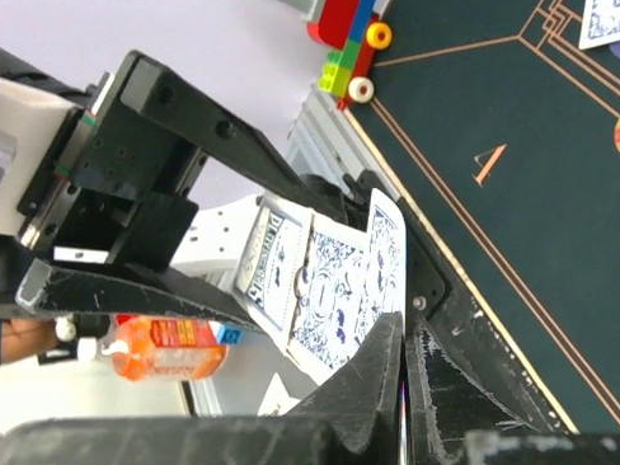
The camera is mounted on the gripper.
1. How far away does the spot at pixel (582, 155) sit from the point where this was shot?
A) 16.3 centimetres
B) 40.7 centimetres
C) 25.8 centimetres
B
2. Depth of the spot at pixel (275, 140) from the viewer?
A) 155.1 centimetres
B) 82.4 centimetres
B
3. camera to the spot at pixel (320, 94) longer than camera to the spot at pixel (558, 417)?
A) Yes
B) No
A
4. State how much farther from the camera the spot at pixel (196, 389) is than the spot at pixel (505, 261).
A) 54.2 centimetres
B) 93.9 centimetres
A
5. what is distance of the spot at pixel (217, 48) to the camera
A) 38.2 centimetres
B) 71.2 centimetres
B
